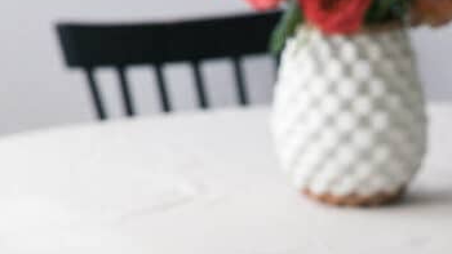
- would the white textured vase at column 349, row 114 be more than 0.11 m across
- Yes.
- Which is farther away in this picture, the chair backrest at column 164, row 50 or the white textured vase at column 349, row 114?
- The more distant is the chair backrest.
